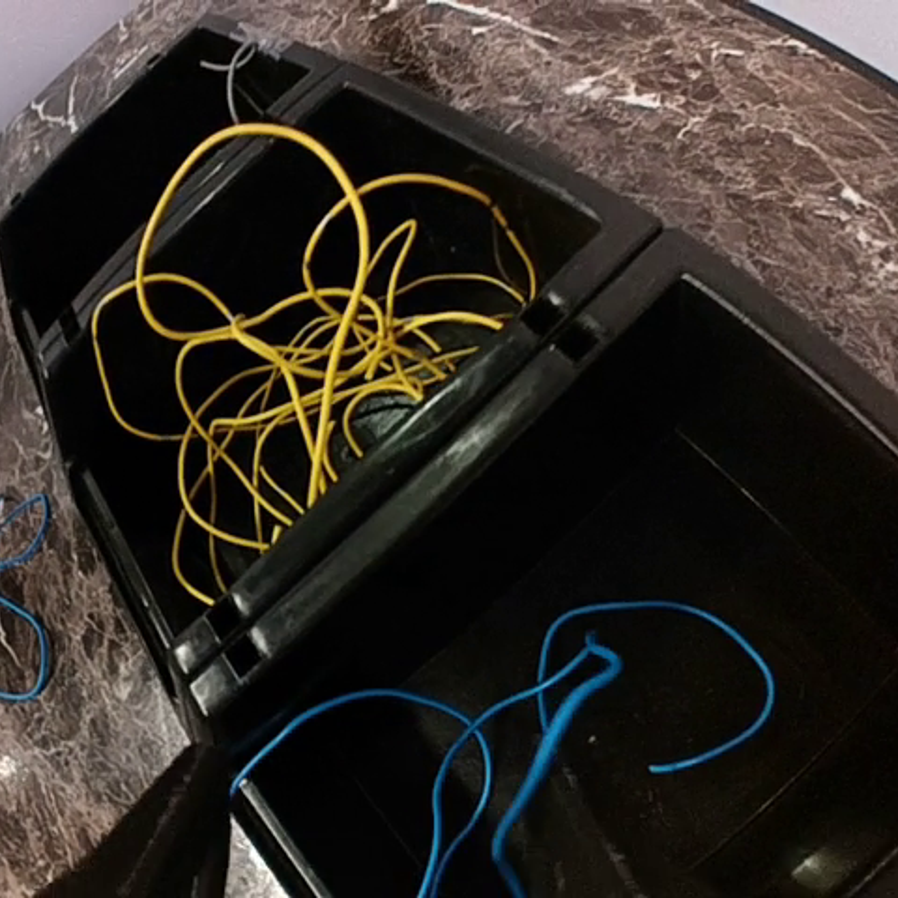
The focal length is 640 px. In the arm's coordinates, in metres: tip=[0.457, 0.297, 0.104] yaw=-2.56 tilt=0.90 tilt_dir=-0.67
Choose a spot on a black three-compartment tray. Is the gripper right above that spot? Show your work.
Black three-compartment tray: at (835, 550)
Where the gripper would land: (491, 742)
Error right in the image: about 0.098 m
Error up in the image: about 0.038 m
Image right, in the arm's axes = (cos(yaw), sin(yaw)) = (cos(-2.56), sin(-2.56)) = (-0.836, -0.549)
Image up, in the arm's axes = (-sin(yaw), cos(yaw)) = (0.549, -0.836)
Move = error right * image right + error up * image up = 0.098 * (-0.836, -0.549) + 0.038 * (0.549, -0.836) = (-0.061, -0.086) m
Target = tip + move = (0.457, 0.297) + (-0.061, -0.086) = (0.396, 0.211) m
Distance to move = sqrt((-0.061)^2 + (-0.086)^2) = 0.105 m
Lined up (within 0.02 m)? 0.105 >= 0.02, so no
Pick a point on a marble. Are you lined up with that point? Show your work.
Marble: at (760, 148)
Where the gripper would land: (491, 742)
Error right in the image: about 0.126 m
Error up in the image: about 0.193 m
Image right, in the arm's axes = (cos(yaw), sin(yaw)) = (cos(-2.56), sin(-2.56)) = (-0.836, -0.549)
Image up, in the arm's axes = (-sin(yaw), cos(yaw)) = (0.549, -0.836)
Move = error right * image right + error up * image up = 0.126 * (-0.836, -0.549) + 0.193 * (0.549, -0.836) = (0.001, -0.231) m
Target = tip + move = (0.457, 0.297) + (0.001, -0.231) = (0.458, 0.066) m
Distance to move = sqrt(0.001^2 + (-0.231)^2) = 0.231 m
Lined up (within 0.02 m)? 0.231 >= 0.02, so no
